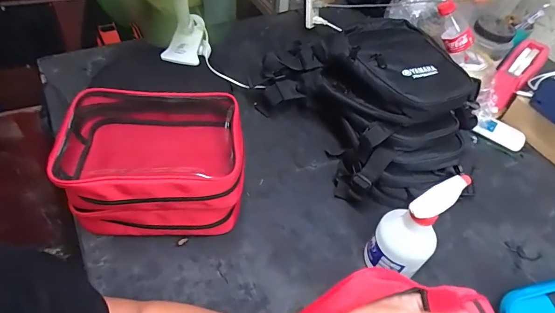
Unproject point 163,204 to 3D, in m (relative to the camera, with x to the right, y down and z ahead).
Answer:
(-0.154, 0.064, 0.478)

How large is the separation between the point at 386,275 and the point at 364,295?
0.091 ft

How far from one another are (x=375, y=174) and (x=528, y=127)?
41.7 centimetres

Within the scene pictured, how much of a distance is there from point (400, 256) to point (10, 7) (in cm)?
148.1

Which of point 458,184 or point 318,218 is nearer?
point 458,184

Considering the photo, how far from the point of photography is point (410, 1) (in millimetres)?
795

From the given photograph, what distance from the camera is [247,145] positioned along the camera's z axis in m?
0.705

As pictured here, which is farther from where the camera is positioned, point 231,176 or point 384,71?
point 384,71

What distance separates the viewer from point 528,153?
744mm

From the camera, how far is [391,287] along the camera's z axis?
1.076ft

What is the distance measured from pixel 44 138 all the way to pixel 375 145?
2.950 ft

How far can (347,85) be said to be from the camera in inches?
25.45

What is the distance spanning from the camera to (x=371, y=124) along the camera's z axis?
1.928 feet

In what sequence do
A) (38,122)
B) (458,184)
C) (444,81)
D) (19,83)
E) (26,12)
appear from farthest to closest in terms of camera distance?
1. (19,83)
2. (26,12)
3. (38,122)
4. (444,81)
5. (458,184)

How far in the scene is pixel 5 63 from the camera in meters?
1.344

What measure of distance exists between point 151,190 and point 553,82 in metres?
0.827

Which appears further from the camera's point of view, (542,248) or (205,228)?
(542,248)

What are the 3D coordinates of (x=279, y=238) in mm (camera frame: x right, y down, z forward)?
(3, 130, 563)

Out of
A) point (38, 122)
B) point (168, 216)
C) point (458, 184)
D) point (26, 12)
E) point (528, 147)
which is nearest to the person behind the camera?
point (458, 184)

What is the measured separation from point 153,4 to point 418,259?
46.68 inches

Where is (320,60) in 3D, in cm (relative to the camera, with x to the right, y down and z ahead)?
(8.2, -18.3, 68.0)

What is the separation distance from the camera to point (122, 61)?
78.7 cm

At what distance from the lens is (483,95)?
0.767m
